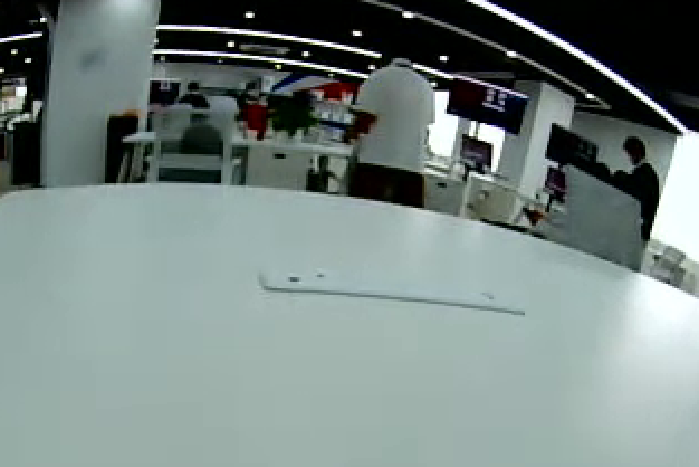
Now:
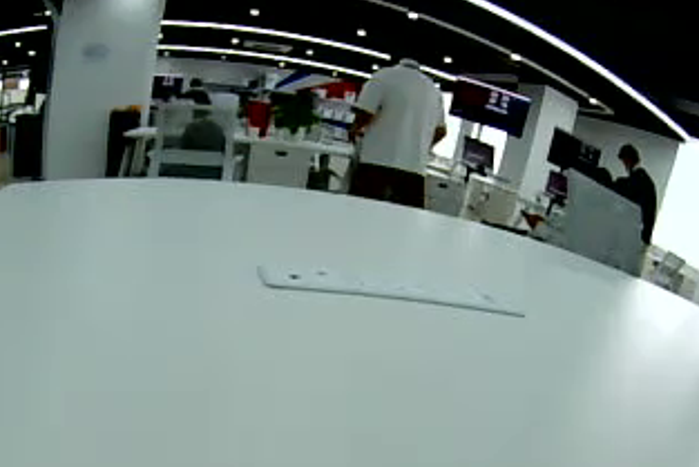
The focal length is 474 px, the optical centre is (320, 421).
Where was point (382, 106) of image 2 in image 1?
[380, 106]
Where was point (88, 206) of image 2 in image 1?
[87, 213]
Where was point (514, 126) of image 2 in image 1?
[512, 123]
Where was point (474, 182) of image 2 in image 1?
[473, 180]
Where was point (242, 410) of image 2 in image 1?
[243, 413]
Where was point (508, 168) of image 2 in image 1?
[506, 166]
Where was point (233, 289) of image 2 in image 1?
[233, 292]
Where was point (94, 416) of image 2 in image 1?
[96, 422]
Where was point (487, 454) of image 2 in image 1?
[490, 453]
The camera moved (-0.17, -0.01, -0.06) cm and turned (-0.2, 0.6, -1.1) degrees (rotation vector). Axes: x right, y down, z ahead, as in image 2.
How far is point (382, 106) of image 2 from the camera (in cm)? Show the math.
Match in image 1: (380, 106)
Lens distortion: too large to triangulate
Depth by eye ≈ 239.9 cm
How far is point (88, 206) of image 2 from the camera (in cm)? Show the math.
Match in image 1: (87, 213)
Lens distortion: too large to triangulate
Depth by eye ≈ 56.5 cm
